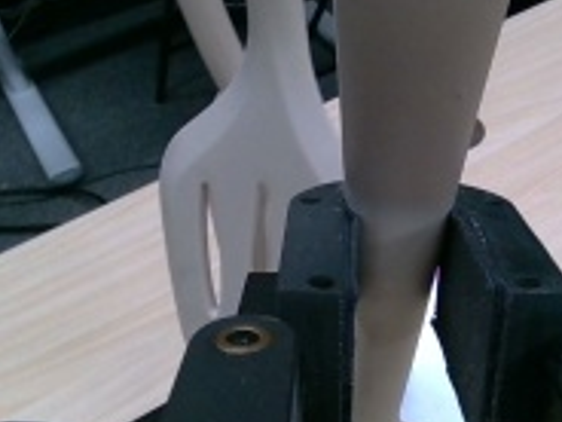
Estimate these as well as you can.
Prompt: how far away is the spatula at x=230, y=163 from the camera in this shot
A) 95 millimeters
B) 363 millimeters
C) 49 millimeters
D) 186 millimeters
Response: D

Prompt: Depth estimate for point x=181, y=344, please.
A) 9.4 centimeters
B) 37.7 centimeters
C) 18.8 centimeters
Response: B

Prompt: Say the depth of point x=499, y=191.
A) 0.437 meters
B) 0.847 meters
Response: A

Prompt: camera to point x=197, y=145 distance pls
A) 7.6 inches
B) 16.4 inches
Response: A

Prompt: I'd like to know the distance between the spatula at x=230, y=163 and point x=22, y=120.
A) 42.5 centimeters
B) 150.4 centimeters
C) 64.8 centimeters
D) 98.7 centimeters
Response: B

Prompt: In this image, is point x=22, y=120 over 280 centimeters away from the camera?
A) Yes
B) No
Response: B

